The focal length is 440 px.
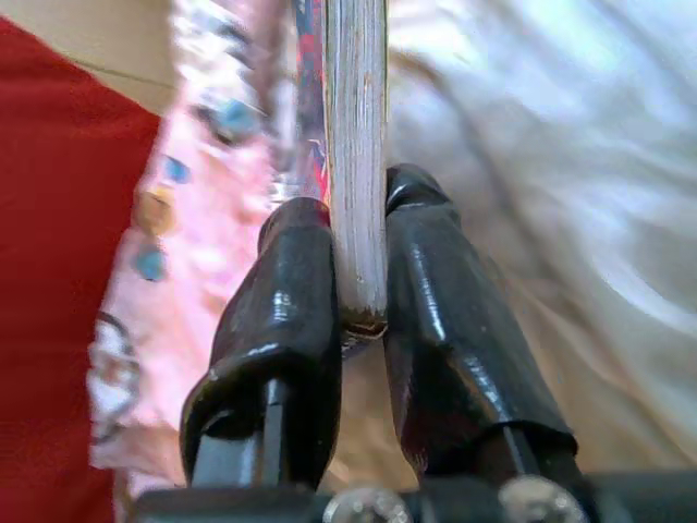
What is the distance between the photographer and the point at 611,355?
116mm

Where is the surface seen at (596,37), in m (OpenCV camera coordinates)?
(0.070, -0.062, 0.119)

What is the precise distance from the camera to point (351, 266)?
0.072 m

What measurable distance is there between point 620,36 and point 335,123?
0.093 meters

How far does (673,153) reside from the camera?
10.5cm

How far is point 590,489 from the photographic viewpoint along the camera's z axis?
5.5 cm

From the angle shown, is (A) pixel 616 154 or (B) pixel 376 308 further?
(A) pixel 616 154

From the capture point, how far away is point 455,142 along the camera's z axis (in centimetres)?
16.2

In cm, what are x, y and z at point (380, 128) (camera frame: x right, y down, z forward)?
(0.6, -2.2, 7.3)

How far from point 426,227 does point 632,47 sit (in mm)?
88

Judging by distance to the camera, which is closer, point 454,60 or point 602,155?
point 602,155

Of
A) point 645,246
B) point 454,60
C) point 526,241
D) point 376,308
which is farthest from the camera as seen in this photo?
point 454,60

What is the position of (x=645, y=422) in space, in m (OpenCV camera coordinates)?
(0.077, 0.042, 0.110)

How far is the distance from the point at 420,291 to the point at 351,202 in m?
0.020

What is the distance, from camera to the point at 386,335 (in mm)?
74

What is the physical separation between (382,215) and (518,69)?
0.101 metres

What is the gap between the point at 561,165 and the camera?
0.125 m

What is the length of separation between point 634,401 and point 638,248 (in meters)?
0.040

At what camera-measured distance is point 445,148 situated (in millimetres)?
166

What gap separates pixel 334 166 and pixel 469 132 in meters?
0.102

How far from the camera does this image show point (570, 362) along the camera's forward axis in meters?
0.124

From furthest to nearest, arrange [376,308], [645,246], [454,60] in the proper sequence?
[454,60]
[645,246]
[376,308]
